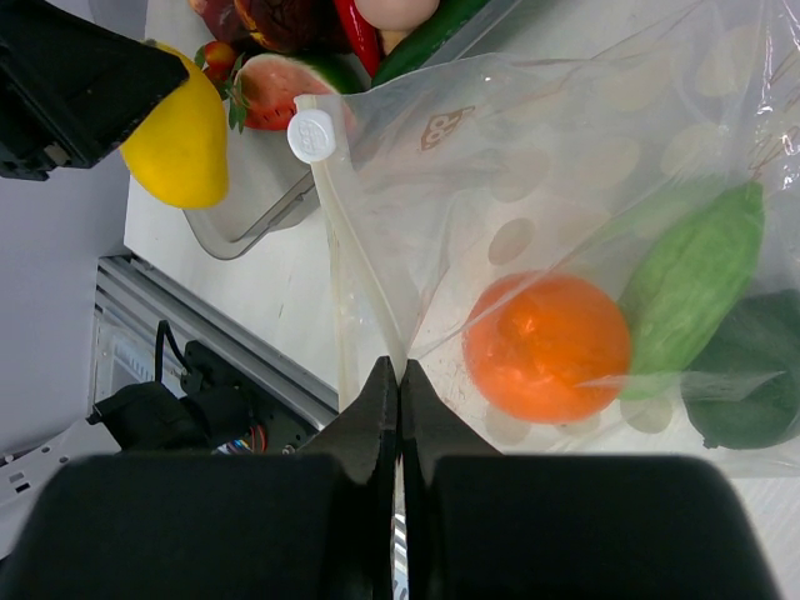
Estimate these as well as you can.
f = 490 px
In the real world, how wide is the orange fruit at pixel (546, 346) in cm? around 8.6cm
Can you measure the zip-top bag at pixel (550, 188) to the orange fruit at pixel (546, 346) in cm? around 13.0cm
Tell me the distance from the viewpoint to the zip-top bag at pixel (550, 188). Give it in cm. around 32.6cm
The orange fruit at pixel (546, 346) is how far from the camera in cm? around 24.7cm
